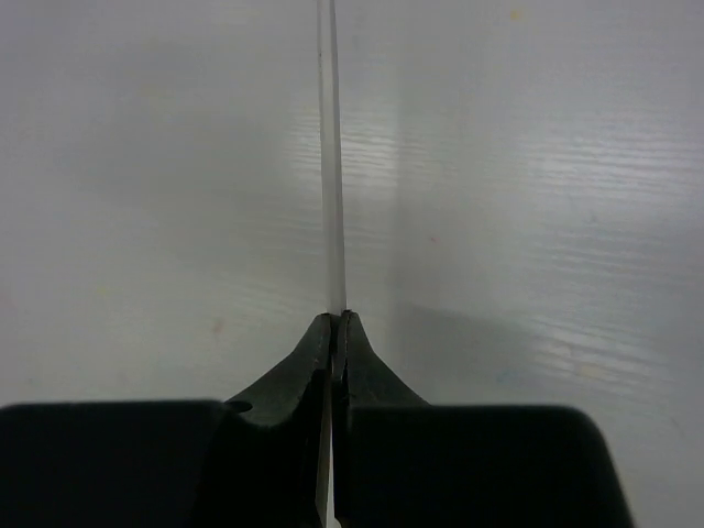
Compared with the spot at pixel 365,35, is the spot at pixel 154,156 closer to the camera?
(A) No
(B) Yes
(A)
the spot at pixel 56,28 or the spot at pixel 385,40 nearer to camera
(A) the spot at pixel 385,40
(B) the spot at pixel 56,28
(A)
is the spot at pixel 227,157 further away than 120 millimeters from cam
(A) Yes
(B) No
(A)
